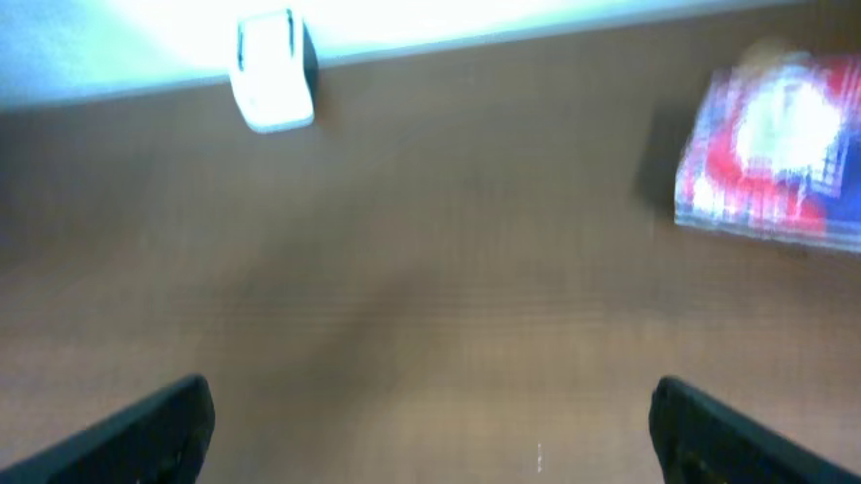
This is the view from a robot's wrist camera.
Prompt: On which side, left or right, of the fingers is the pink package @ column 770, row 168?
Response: Right

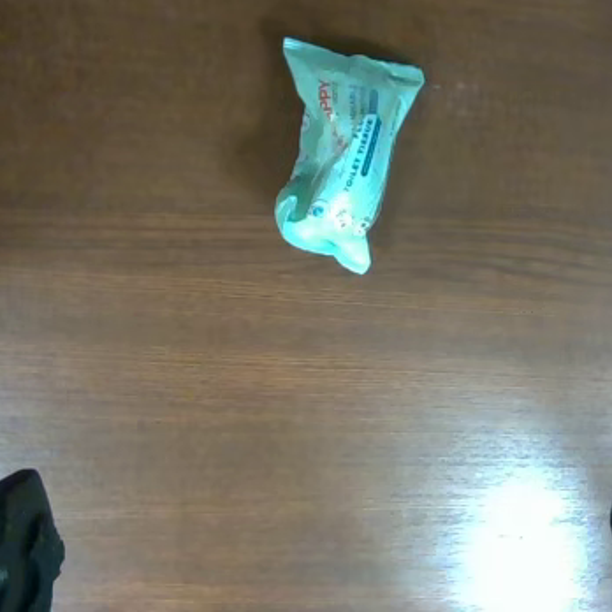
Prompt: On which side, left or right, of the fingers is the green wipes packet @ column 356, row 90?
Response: Right

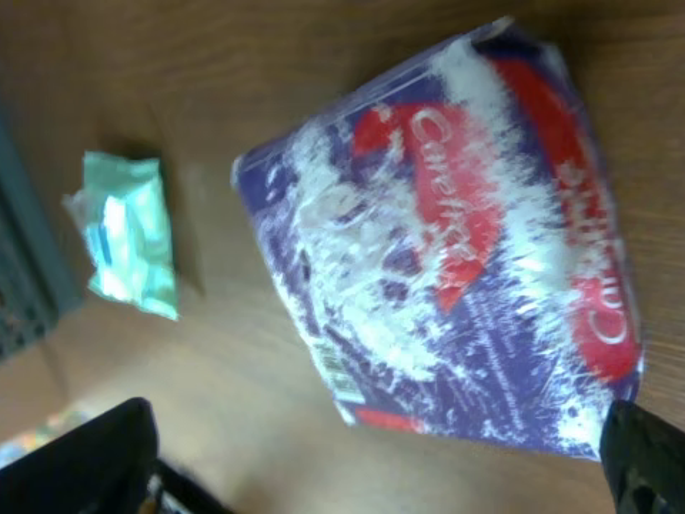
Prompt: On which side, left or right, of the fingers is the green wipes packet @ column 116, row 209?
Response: Left

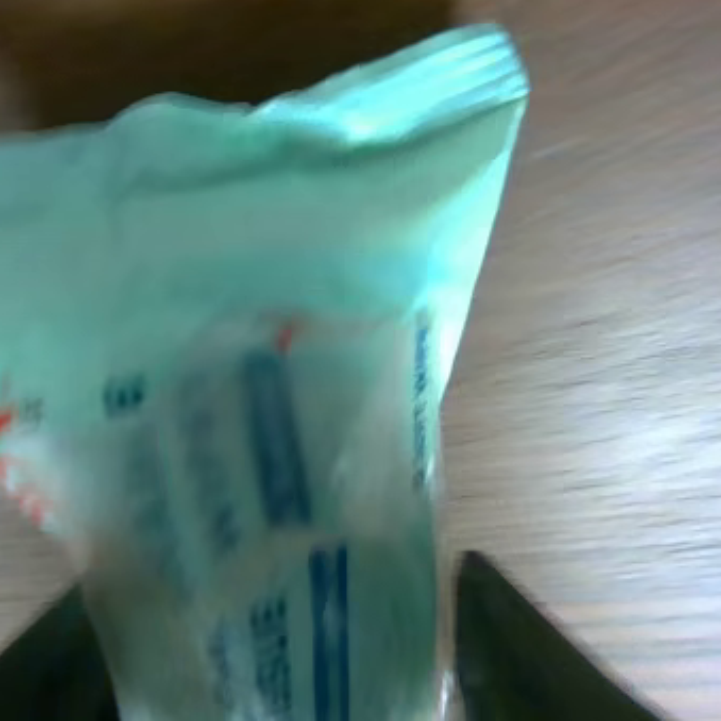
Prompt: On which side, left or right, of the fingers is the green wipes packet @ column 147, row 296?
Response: Left

